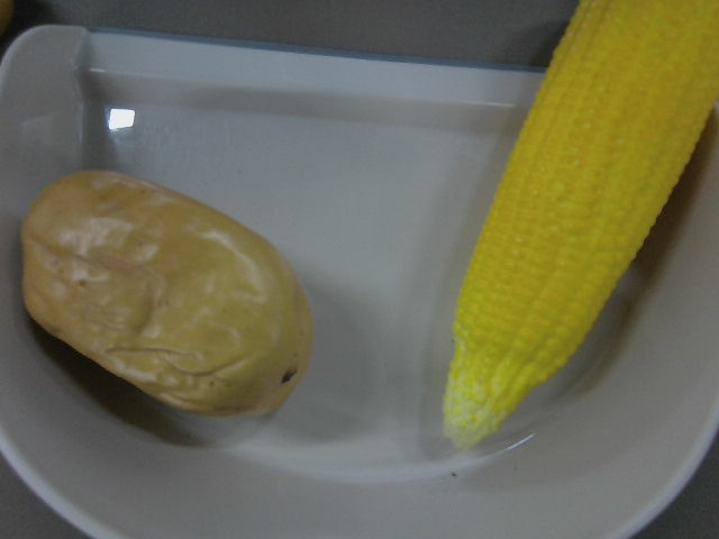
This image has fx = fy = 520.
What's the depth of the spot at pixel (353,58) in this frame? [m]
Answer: 0.197 metres
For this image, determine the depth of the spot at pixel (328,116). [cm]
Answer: 19.7 centimetres
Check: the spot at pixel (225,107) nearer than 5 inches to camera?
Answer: nope
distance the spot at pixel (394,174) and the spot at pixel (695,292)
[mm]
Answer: 107 millimetres
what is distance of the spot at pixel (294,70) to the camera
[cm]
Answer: 19.6 centimetres
